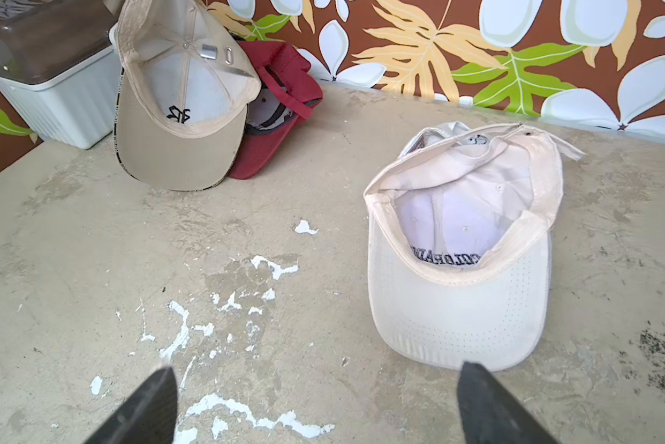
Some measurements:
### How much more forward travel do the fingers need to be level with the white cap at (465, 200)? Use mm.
Approximately 338 millimeters.

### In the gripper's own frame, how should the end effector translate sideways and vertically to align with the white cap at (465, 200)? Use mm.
Go 187 millimeters right and 134 millimeters down.

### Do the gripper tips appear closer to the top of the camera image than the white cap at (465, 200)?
No.

